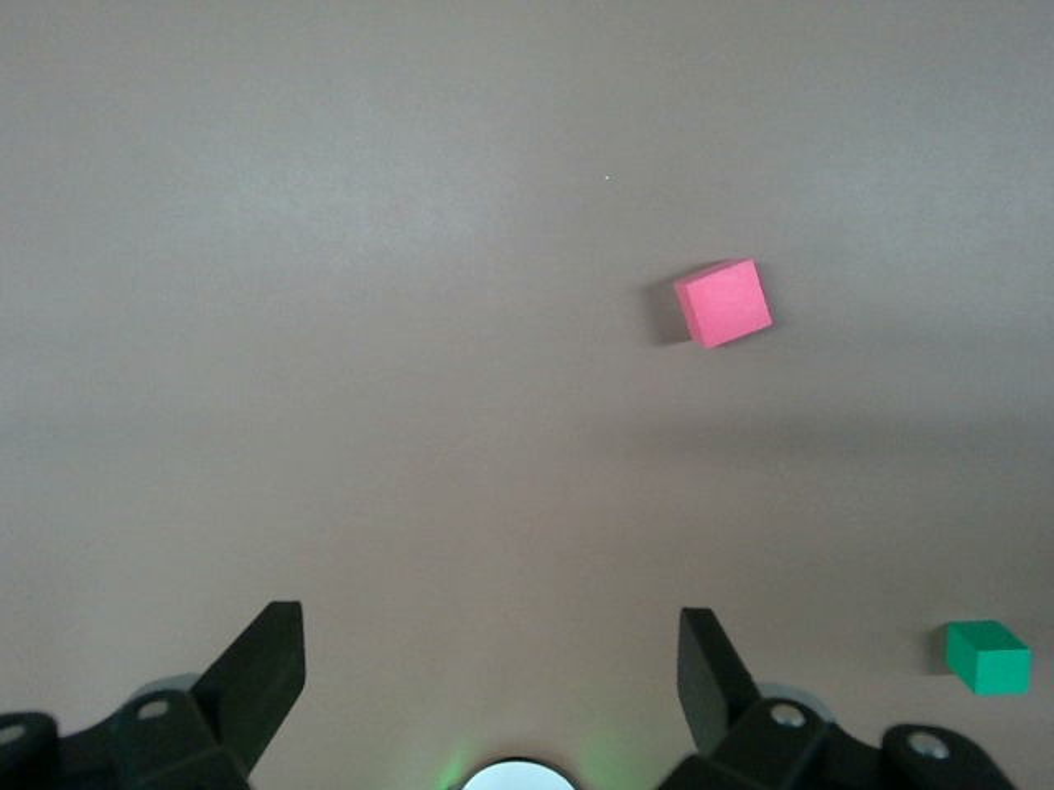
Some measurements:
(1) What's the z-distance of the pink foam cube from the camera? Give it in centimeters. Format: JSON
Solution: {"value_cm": 54.4}
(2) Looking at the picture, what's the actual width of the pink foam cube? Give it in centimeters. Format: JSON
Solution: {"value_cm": 6.5}
